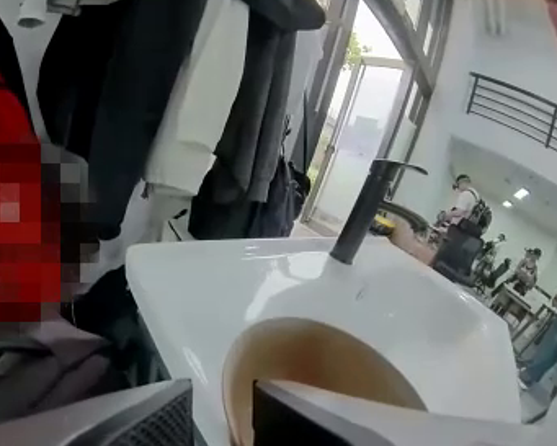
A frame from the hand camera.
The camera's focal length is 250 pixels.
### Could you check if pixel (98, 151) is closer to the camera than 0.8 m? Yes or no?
yes

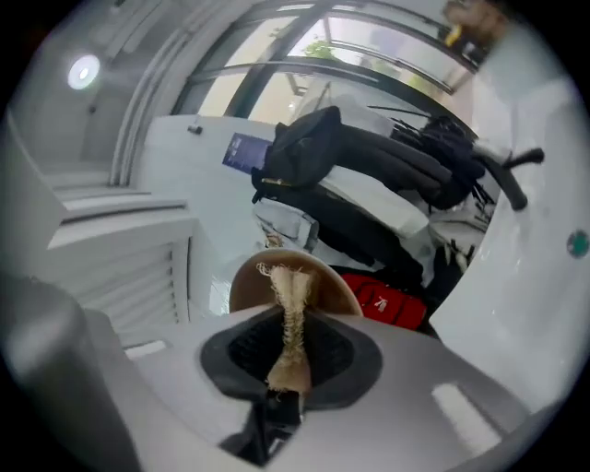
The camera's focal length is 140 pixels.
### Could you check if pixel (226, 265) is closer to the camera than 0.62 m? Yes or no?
no

